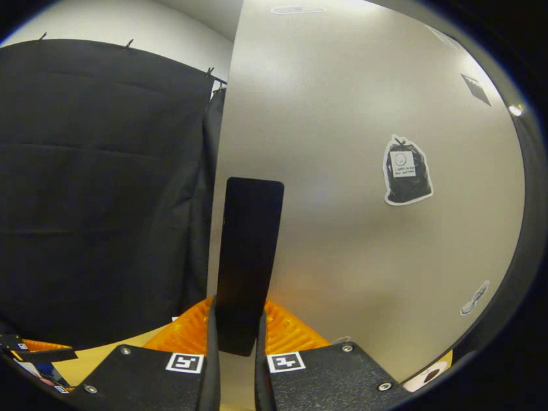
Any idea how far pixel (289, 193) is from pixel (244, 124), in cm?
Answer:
8.3 cm
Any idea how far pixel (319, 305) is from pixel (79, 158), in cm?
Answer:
61.7 cm
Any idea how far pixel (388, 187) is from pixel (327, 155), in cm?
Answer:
5.7 cm
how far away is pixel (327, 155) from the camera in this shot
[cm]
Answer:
16.0 cm
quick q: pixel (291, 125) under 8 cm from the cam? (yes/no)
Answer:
no
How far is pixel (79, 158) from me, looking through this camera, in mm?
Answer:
345 mm
